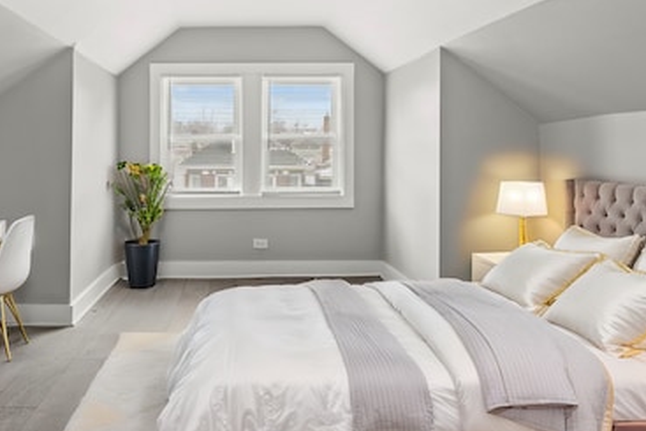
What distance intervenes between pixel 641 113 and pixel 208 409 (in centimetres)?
300

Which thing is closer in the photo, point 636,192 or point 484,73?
point 636,192

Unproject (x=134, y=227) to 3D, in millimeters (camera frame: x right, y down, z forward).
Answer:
(-1888, 123, 6302)

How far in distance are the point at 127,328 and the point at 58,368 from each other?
0.90 meters

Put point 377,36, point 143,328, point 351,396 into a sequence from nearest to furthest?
point 351,396 → point 143,328 → point 377,36

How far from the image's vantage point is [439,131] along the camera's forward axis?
500cm

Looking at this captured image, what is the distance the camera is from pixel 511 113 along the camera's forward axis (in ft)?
16.7

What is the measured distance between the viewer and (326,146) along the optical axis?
665 centimetres

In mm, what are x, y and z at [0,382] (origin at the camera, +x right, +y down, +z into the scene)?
(-1841, 956, 3570)

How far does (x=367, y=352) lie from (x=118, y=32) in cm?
364

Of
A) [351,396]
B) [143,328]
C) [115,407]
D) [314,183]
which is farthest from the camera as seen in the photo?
[314,183]

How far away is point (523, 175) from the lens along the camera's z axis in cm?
515

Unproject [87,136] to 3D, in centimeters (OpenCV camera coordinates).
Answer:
(-192, -64, 505)

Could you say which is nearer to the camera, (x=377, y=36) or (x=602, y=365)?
(x=602, y=365)

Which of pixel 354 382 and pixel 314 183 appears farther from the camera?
pixel 314 183

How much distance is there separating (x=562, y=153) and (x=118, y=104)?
404cm

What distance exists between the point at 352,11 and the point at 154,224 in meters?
2.85

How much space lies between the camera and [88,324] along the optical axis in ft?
15.6

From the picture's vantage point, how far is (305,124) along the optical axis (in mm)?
6587

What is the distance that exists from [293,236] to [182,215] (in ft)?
3.75

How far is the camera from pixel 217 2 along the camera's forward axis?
532 cm

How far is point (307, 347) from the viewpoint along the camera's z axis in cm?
271

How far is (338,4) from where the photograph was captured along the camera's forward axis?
5.39m
